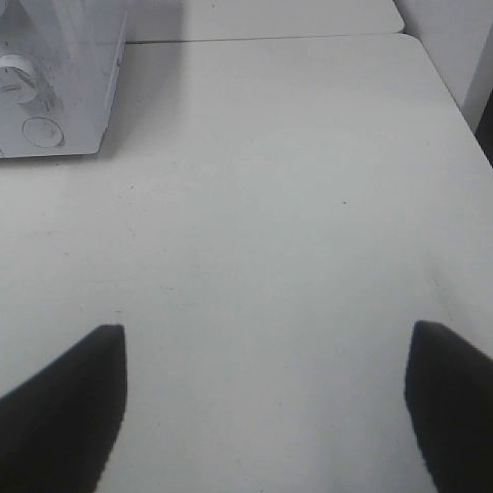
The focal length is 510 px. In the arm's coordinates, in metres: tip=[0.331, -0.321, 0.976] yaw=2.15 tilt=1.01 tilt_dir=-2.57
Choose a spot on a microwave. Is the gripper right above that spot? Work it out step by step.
Microwave: at (26, 83)
Going straight down, the gripper lands: below the image
Gap right in the image: about -0.192 m
Gap up in the image: about 0.312 m
Image right, in the arm's axes = (cos(yaw), sin(yaw)) = (cos(2.15), sin(2.15)) = (-0.547, 0.837)
Image up, in the arm's axes = (-sin(yaw), cos(yaw)) = (-0.837, -0.547)
Move = gap right * image right + gap up * image up = -0.192 * (-0.547, 0.837) + 0.312 * (-0.837, -0.547) = (-0.156, -0.331) m
Target = tip + move = (0.331, -0.321) + (-0.156, -0.331) = (0.175, -0.652) m
Length of the move = sqrt((-0.156)^2 + (-0.331)^2) = 0.366 m
Lined up (within 0.02 m)? 0.366 >= 0.02, so no
